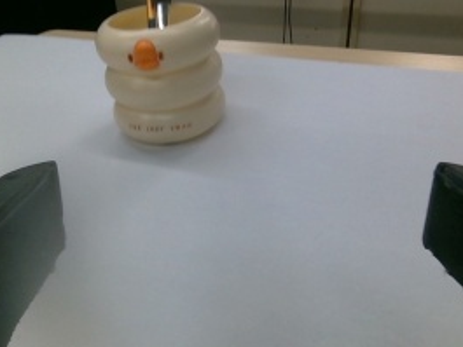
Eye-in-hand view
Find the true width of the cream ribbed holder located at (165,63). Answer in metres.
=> 0.097 metres
